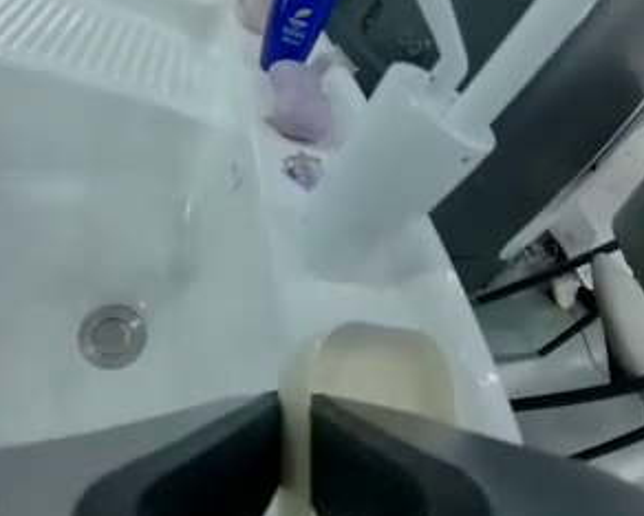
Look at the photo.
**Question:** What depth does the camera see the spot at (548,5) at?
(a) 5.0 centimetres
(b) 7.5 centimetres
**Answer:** b

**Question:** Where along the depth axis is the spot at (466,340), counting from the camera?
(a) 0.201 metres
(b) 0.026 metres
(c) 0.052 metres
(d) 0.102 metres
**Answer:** a

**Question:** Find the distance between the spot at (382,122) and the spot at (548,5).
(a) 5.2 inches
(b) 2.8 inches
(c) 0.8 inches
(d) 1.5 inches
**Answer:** b

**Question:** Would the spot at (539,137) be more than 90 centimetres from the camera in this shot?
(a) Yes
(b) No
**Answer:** b

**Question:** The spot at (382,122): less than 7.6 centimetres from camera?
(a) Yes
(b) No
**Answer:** b

